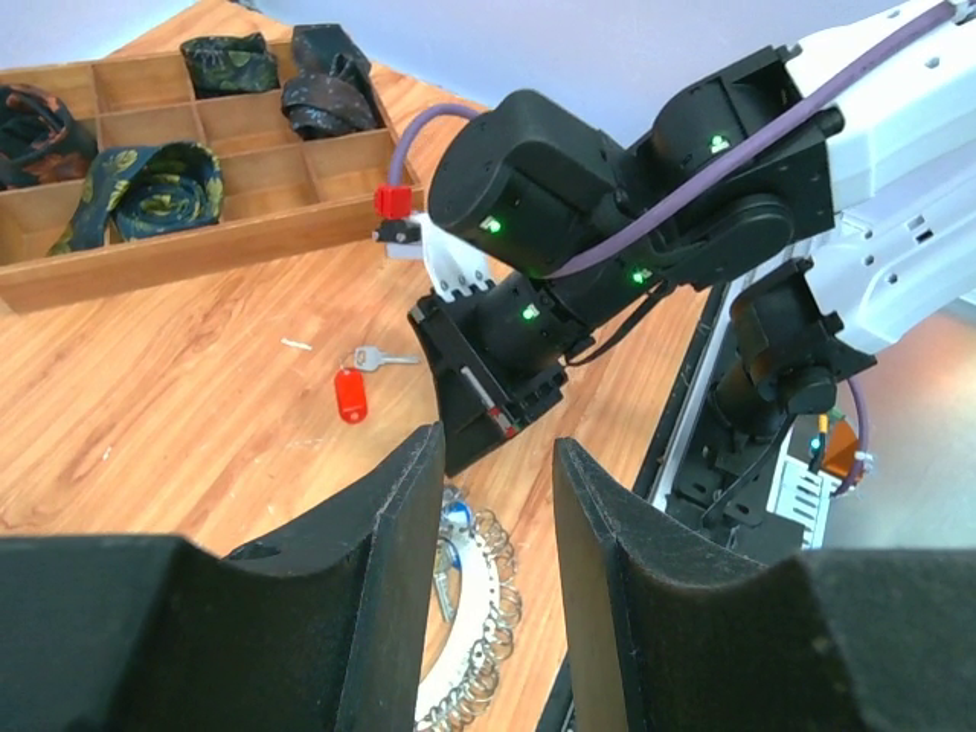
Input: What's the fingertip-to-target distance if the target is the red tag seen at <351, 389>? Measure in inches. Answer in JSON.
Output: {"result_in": 13.4}
